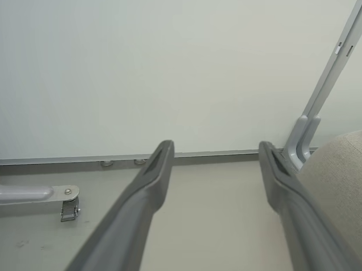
Query: How much distance lies between point (264, 40) and point (12, 162), point to point? [millimeters]
Result: Roughly 751 millimetres.
Query: Tell me how far it is between point (288, 104) and point (24, 201). [millimeters]
Result: Close to 783 millimetres.
Query: How far is point (12, 162) from me, looking through this camera? [millimeters]
Result: Approximately 609 millimetres.
Query: Find which of point (157, 22) and point (108, 125) lies farther from the camera.
Result: Point (108, 125), by depth.
Query: What's the range from the camera to point (288, 104)? [millimeters]
Result: Its depth is about 675 millimetres.
